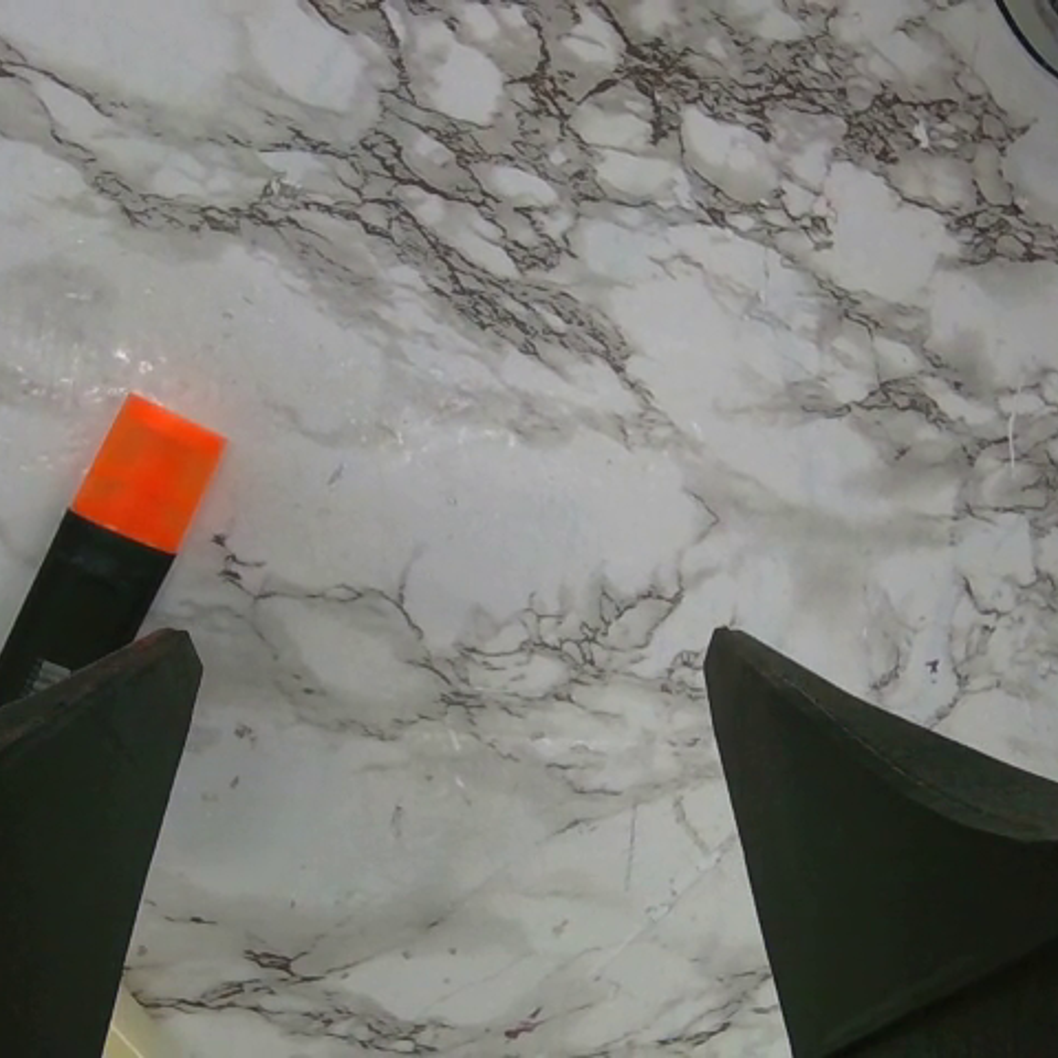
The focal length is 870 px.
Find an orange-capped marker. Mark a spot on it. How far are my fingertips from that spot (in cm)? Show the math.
Where the fingertips would meet: pixel (450, 649), depth ≈ 14.9 cm
Orange-capped marker: pixel (122, 530), depth ≈ 20.9 cm
Forward = object depth - fingertip depth = 20.9 - 14.9 = 6.0 cm
Right of the fingertips ≈ -8.2 cm
Down from the fingertips ≈ -2.1 cm
Total distance = sqrt(forward^2 + right^2 + down^2) = sqrt(6.0^2 + (-8.2)^2 + (-2.1)^2) = 10.4 cm
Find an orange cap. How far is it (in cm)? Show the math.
Location: (142, 490)
Edge pixels: (121, 533), (179, 417)
Apparent size = sqrt((179 - 121)^2 + (533 - 417)^2) = 130 px
Physical size ≈ 3.2 cm
Distance = focal length * physical size / apparent size = 870 * 3.2 / 130 = 21.4 cm
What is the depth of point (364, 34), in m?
0.234
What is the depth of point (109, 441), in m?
0.210
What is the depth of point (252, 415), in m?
0.233
